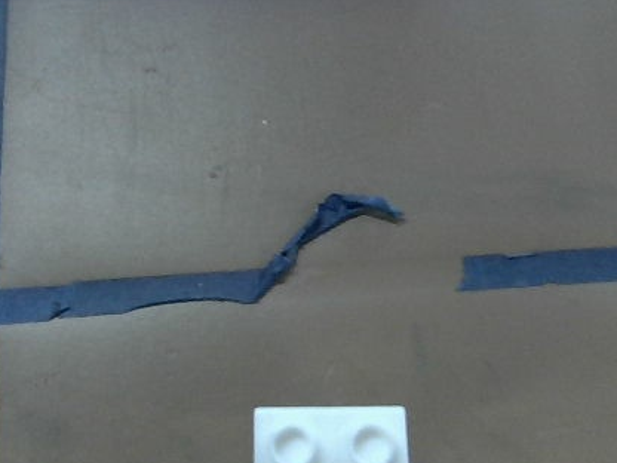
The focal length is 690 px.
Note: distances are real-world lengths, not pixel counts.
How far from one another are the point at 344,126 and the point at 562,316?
0.273ft

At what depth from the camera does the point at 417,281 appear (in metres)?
0.195

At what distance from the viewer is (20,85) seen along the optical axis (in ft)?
0.680

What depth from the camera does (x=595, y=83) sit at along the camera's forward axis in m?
0.218

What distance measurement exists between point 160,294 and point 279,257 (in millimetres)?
35

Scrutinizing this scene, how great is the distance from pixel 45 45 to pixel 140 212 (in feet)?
0.207

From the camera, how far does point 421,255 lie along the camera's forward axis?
197mm

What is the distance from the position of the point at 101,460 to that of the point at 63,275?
0.171ft

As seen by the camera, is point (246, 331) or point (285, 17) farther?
point (285, 17)

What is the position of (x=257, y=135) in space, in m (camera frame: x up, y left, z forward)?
(0.029, 0.015, 0.206)

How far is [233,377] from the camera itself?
0.184 m

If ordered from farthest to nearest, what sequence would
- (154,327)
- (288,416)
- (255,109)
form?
(255,109), (154,327), (288,416)

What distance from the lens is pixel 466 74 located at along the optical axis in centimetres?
21.6

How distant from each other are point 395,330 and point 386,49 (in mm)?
88

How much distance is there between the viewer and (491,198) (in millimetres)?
204

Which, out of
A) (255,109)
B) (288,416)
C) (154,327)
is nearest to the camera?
(288,416)

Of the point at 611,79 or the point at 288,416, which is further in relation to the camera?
the point at 611,79

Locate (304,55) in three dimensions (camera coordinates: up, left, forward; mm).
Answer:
(54, 1, 215)

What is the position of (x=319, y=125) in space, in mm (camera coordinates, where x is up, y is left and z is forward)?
(32, -3, 208)

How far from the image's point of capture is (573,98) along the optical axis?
0.216 m

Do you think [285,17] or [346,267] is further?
[285,17]

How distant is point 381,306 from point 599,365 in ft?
0.203

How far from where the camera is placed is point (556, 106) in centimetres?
21.4
